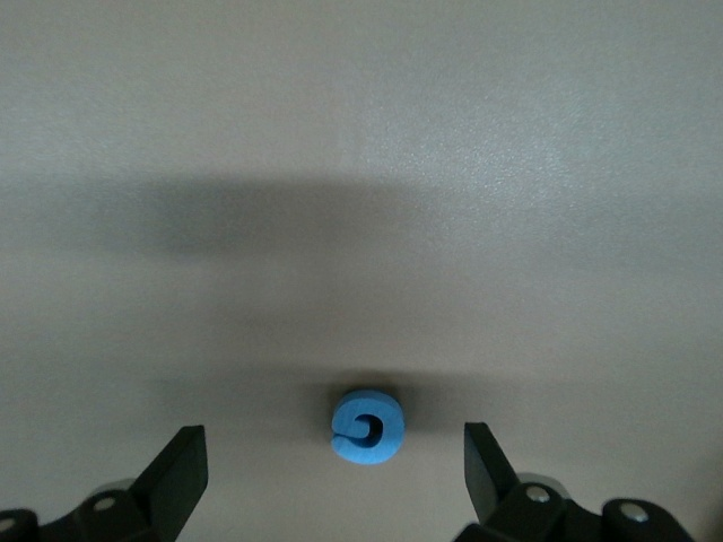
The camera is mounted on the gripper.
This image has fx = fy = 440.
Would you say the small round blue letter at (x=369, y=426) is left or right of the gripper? right
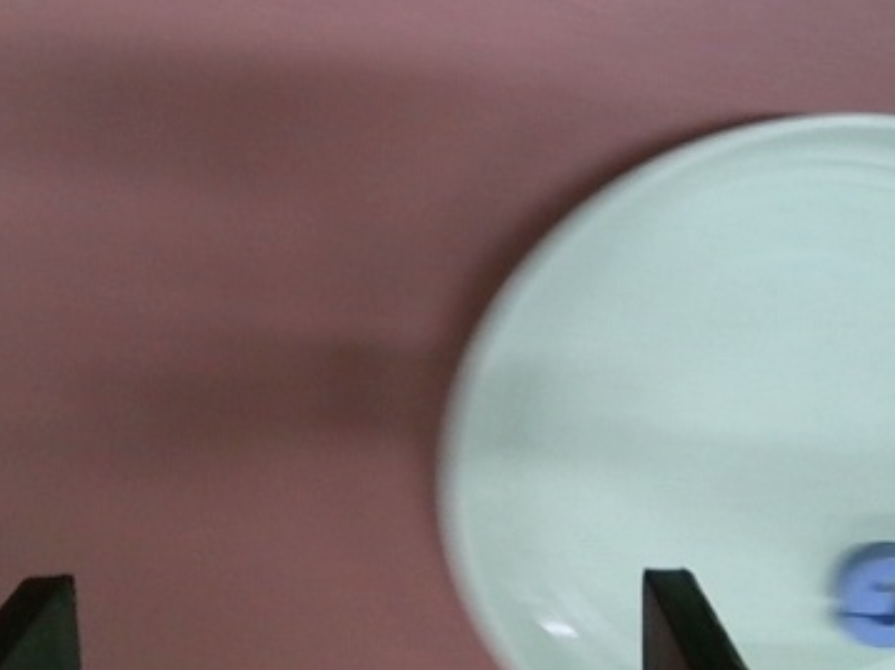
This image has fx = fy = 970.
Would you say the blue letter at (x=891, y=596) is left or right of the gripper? right
